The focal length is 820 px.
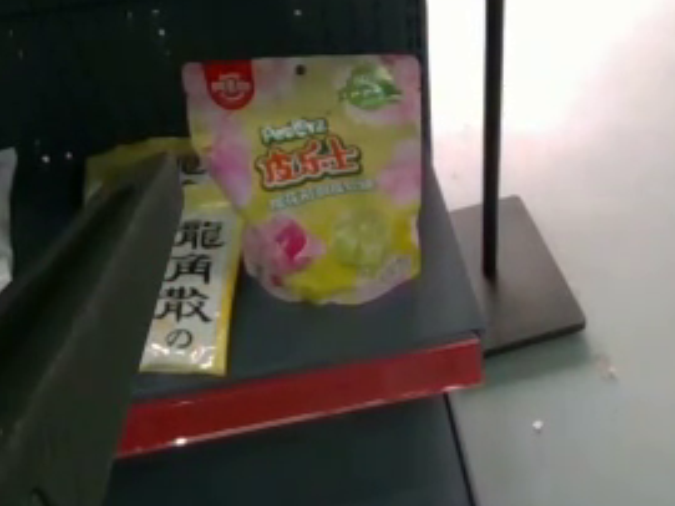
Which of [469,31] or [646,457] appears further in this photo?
[469,31]

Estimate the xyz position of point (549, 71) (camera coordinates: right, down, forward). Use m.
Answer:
(0.448, -0.380, 1.671)

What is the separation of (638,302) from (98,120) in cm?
88.9

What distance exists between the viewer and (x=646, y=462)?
3.714ft

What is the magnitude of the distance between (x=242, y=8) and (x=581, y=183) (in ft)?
2.959

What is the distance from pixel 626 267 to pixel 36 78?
96.5 cm

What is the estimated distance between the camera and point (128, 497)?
1056mm

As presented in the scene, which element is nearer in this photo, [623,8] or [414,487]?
[414,487]

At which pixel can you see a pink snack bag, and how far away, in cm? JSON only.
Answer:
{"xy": [312, 170], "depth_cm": 61.6}

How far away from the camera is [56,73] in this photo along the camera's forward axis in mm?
779

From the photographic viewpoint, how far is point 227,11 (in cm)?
75.6

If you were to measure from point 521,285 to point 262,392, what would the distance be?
0.726m

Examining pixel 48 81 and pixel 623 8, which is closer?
pixel 48 81

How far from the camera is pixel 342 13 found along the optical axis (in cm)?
77.0

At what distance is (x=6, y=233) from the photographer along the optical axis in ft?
2.538

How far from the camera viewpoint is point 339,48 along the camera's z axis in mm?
792

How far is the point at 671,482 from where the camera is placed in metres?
1.111

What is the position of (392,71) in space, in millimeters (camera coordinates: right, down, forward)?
(41, -128, 576)
